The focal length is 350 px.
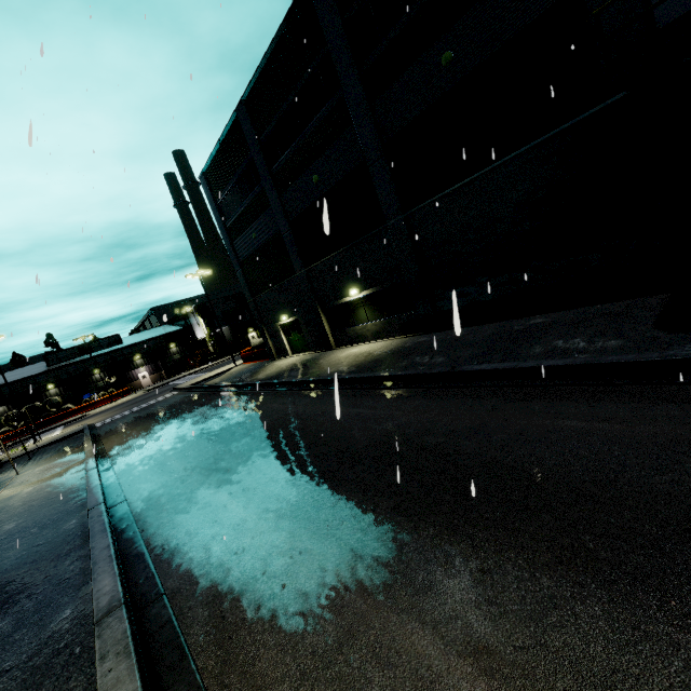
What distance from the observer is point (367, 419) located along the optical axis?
26.9ft

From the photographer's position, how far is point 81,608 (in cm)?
527

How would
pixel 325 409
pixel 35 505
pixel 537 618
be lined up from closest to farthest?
pixel 537 618 → pixel 325 409 → pixel 35 505

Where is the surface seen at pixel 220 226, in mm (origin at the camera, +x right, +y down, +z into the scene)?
(-9565, -9151, 26500)

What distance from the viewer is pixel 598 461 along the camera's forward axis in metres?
4.16

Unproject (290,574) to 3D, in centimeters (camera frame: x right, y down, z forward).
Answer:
(-65, 275, 414)

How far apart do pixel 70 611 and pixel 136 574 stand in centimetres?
127

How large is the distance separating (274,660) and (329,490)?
8.54ft

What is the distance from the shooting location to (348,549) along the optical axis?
166 inches

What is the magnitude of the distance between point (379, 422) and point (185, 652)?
5073mm

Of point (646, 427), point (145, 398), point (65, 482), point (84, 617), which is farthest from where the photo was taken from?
point (145, 398)

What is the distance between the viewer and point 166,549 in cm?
571

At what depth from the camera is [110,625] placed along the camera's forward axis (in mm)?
3945

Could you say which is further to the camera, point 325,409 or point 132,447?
point 132,447

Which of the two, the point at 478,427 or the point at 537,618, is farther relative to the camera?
the point at 478,427

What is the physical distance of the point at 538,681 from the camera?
2.35 m

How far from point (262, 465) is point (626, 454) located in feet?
21.2

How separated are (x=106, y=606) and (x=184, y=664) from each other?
171 cm

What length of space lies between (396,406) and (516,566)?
17.0 ft

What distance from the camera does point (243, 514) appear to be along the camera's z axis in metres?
5.93

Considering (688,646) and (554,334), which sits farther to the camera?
(554,334)

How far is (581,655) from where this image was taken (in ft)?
7.87

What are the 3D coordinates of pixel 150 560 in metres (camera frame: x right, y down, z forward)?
(-3.05, 3.37, 5.40)
